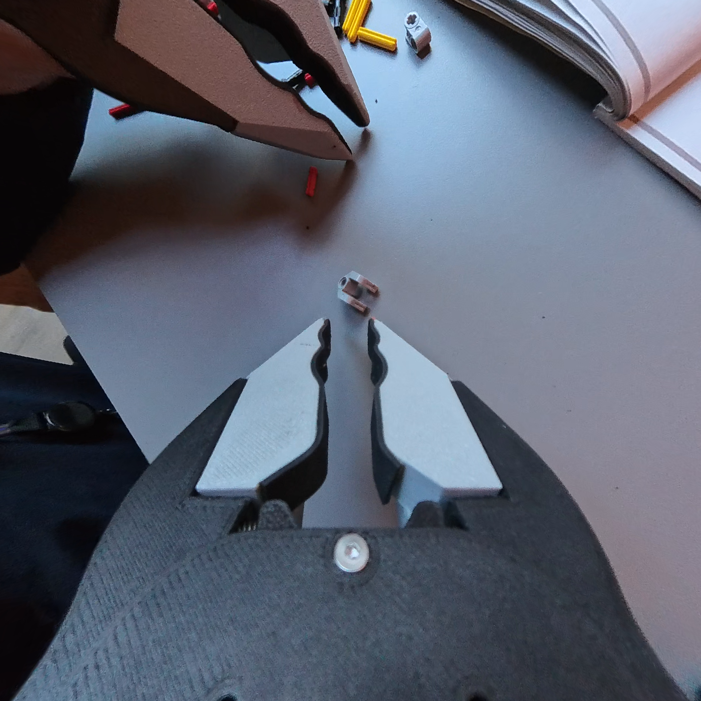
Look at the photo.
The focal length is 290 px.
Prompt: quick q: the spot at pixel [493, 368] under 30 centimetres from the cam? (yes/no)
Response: yes

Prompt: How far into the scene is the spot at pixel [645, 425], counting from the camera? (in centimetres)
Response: The depth is 12.8 centimetres.

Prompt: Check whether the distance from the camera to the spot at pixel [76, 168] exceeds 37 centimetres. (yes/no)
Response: no

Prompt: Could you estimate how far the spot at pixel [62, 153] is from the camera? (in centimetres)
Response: Roughly 19.5 centimetres.

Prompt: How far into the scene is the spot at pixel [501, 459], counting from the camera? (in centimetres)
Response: Estimated at 7.0 centimetres.

